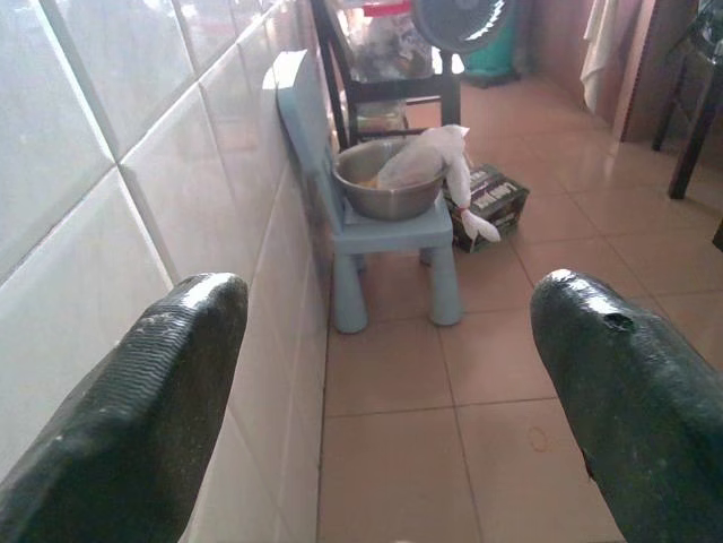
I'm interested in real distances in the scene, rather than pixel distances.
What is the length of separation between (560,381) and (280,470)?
0.582 meters

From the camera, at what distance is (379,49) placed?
1.327m

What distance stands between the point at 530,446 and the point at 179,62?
83.1cm

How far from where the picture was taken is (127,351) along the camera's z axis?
6.5 cm

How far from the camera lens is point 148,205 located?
323 mm

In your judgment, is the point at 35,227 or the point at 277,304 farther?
the point at 277,304

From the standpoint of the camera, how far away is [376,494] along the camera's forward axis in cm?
82.7

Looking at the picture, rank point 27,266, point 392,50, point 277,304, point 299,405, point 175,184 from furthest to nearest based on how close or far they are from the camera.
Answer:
point 392,50 → point 299,405 → point 277,304 → point 175,184 → point 27,266

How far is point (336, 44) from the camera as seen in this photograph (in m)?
1.331

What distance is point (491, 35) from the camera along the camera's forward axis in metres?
1.058

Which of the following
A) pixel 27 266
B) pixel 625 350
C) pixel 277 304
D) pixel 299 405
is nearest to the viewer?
pixel 625 350

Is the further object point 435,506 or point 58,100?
point 435,506

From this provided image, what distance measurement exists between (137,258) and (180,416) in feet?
0.879

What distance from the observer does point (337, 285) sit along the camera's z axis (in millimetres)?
1038

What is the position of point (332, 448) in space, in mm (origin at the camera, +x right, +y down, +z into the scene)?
(-64, 345, 893)

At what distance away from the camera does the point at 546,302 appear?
9.3cm

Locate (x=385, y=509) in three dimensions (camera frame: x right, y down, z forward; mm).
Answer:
(36, 421, 811)

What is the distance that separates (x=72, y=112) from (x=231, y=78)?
0.311m

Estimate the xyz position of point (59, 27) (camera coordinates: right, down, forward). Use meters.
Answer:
(-0.167, -0.132, 0.251)

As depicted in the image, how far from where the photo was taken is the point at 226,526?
407mm

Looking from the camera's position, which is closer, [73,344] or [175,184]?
[73,344]

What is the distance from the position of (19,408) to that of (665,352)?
0.243m

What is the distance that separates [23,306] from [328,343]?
2.923 feet
